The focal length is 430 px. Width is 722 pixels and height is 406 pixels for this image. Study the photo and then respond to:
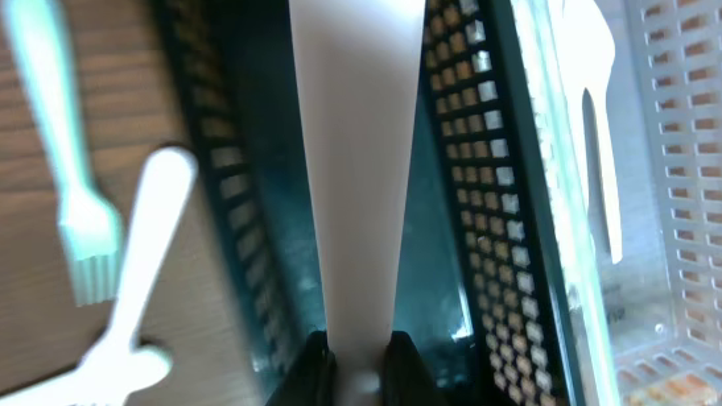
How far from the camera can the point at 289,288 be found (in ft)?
0.782

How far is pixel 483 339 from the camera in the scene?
25.3cm

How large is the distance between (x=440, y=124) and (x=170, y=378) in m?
0.208

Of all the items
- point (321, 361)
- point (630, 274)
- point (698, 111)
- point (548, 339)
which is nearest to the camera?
point (321, 361)

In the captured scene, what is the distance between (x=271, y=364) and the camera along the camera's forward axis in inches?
6.48

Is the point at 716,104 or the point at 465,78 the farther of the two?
the point at 716,104

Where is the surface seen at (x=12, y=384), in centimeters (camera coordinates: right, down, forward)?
(-18.8, 9.8, 22.5)

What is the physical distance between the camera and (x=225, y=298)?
0.239 meters

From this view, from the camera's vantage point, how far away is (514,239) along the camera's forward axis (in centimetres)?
19.1

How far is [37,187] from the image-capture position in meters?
0.216

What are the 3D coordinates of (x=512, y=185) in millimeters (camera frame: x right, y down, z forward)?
(63, -7, 181)

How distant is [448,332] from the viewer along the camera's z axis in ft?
0.853

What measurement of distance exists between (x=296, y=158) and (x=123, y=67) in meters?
0.100

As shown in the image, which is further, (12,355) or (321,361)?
(12,355)

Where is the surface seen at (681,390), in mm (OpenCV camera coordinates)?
(187, 110, 251)

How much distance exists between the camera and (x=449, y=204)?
250 mm

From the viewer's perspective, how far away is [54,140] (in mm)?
211

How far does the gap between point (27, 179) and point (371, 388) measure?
0.729ft

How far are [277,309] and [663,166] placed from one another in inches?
9.81

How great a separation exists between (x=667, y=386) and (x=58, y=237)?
0.356 m

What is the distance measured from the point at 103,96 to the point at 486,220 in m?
0.205

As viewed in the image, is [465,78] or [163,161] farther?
[163,161]

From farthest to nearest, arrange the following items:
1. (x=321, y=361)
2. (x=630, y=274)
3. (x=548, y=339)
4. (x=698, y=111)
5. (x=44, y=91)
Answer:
(x=630, y=274)
(x=698, y=111)
(x=44, y=91)
(x=548, y=339)
(x=321, y=361)
